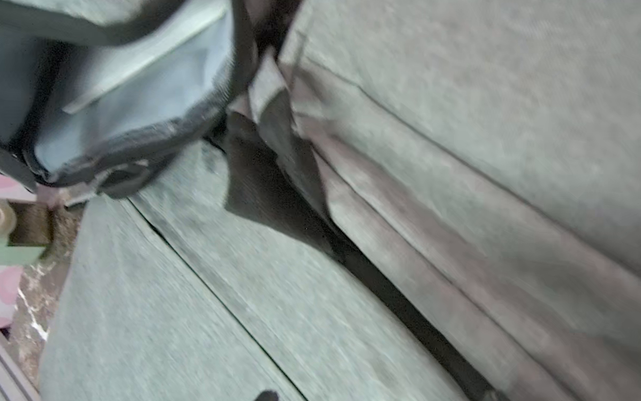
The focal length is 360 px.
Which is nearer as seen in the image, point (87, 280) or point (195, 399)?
point (195, 399)

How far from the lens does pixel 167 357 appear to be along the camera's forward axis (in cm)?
24.3

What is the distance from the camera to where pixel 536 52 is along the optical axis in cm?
9.8

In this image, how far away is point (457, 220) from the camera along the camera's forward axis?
0.376 feet

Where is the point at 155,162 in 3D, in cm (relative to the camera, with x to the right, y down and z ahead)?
(-11.0, -2.4, 26.9)

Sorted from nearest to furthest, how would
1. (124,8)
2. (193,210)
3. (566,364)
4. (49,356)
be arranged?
1. (566,364)
2. (124,8)
3. (193,210)
4. (49,356)

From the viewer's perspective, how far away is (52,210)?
1.704 feet

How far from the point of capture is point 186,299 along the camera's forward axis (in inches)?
9.35

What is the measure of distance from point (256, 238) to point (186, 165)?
0.289 ft

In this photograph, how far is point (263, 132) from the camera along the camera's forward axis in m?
0.155

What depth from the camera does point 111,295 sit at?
0.979 ft

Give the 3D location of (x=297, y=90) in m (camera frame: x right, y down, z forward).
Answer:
(-0.009, -0.046, 0.166)

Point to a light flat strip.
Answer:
(145, 60)

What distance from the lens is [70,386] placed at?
0.328 metres

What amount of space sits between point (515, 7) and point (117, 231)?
0.991 feet

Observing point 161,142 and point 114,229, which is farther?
point 114,229

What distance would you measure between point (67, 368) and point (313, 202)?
307 mm

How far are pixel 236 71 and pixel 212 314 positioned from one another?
0.420 ft
